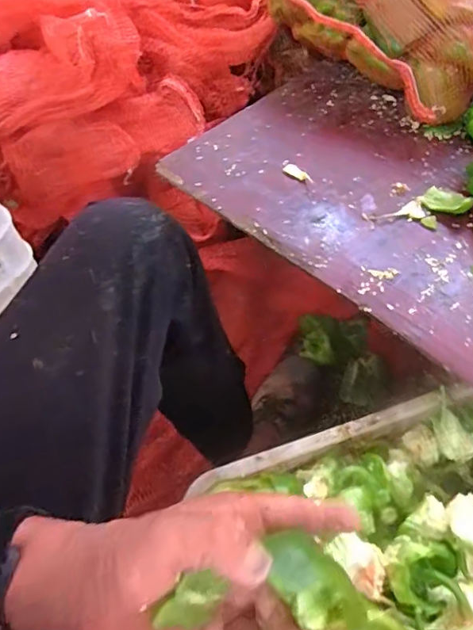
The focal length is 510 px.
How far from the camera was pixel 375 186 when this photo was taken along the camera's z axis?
0.689m

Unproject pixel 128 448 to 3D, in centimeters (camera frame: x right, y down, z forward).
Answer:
(-9.0, 11.1, 48.2)

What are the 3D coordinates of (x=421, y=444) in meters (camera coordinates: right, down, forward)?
(0.217, 0.148, 0.605)

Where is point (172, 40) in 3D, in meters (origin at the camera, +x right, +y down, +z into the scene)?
(-0.124, -0.530, 0.939)

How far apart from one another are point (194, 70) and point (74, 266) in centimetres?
64.8

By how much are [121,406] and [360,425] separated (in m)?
0.269

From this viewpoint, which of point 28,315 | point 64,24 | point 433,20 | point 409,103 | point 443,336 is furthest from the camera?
point 64,24

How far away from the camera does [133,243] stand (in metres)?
0.492

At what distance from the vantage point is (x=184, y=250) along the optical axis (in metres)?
0.532

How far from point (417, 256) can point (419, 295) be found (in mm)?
59

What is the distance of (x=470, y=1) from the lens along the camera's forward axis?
624mm

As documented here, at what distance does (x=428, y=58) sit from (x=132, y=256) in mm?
524

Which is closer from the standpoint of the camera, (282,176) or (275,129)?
(282,176)

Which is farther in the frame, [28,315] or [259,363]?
[259,363]

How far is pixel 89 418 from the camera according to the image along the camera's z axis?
0.472m

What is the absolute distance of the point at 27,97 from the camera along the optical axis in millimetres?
913

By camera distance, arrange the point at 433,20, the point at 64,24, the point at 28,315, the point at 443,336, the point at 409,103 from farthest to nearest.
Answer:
1. the point at 64,24
2. the point at 409,103
3. the point at 433,20
4. the point at 443,336
5. the point at 28,315

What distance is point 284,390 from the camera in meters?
0.871

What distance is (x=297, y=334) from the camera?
963 mm

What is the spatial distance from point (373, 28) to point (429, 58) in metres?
0.101

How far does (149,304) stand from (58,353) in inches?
3.40

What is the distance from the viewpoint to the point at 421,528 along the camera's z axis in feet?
1.709
